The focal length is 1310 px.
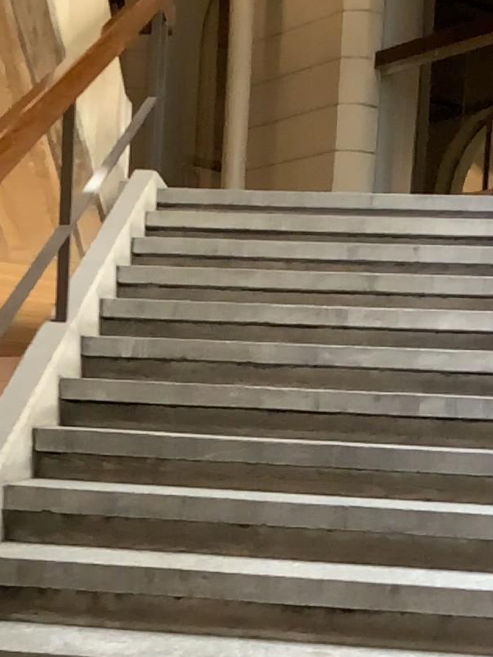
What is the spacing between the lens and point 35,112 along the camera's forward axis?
11.4ft

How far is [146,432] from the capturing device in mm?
3851

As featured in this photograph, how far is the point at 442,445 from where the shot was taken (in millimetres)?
3724

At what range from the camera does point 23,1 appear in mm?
4670

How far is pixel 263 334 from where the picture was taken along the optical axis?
4489mm

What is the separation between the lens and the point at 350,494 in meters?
3.47

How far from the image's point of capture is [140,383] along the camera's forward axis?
418 centimetres
